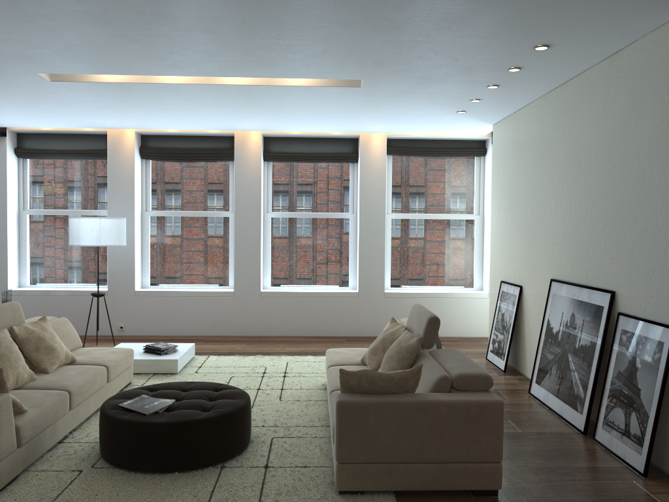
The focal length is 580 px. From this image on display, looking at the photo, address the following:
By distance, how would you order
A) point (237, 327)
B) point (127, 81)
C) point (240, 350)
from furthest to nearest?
point (237, 327) → point (240, 350) → point (127, 81)

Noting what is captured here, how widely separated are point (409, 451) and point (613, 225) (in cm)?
249

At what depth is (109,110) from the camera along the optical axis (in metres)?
6.96

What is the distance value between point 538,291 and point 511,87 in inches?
82.3

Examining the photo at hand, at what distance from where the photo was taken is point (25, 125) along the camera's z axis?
7.99 metres

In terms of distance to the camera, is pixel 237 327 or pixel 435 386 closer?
pixel 435 386

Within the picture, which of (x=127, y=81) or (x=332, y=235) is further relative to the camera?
(x=332, y=235)

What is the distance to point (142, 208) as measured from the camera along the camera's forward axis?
28.9 ft

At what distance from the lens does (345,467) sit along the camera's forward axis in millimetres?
3411

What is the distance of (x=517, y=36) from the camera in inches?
165

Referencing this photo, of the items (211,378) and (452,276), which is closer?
(211,378)

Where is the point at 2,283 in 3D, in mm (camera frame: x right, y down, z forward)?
(-4829, 471, 8438)

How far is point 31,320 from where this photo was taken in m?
5.53

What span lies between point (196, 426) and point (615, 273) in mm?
3305

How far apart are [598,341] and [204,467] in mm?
3121

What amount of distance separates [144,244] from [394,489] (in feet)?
21.2

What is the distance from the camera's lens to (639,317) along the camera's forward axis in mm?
4168

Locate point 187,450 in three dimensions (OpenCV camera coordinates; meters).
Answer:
(-0.94, 1.28, 3.71)

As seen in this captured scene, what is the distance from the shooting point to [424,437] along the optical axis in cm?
342

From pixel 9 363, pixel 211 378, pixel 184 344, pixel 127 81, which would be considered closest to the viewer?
pixel 9 363

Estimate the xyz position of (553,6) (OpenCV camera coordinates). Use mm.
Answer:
(1363, -1526, 3613)

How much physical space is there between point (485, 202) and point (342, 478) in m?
6.31

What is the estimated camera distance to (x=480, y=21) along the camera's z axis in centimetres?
389
